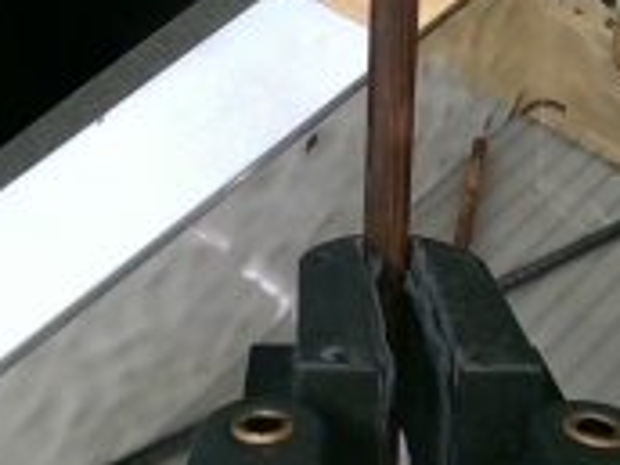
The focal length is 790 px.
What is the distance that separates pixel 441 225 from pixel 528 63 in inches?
3.04

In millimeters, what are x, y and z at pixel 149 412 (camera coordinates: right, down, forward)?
(-56, 62, 271)

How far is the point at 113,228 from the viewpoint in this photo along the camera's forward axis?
0.340 m

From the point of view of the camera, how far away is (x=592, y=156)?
1.007 feet

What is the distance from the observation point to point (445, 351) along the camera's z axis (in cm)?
7.9

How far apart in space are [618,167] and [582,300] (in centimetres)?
6.2

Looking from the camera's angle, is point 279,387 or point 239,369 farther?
point 239,369

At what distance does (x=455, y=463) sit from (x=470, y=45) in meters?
0.233

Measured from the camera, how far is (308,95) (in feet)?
1.185

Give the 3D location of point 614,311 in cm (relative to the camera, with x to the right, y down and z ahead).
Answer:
(10.4, 2.7, 26.6)

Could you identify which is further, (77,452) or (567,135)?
(567,135)

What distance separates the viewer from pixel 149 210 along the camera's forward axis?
0.342 metres

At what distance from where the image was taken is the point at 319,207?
0.272 metres

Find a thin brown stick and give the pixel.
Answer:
[398, 27]

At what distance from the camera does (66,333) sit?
0.224 meters

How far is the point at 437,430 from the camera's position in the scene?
7.8 centimetres

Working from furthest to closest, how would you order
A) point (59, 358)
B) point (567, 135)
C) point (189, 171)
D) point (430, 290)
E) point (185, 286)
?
point (189, 171) → point (567, 135) → point (185, 286) → point (59, 358) → point (430, 290)
